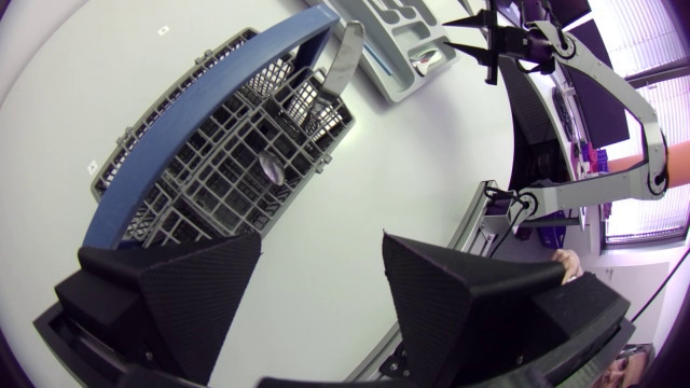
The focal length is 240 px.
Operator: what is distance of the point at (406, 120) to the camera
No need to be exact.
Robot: 41 cm from the camera.
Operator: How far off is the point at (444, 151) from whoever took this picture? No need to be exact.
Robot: 44 cm.
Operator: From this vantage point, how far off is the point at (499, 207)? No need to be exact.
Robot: About 39 cm.
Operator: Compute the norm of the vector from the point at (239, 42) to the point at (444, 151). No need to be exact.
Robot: Close to 40 cm.
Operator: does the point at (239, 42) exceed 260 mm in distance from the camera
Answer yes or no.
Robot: No
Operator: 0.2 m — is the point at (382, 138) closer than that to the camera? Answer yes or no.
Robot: No
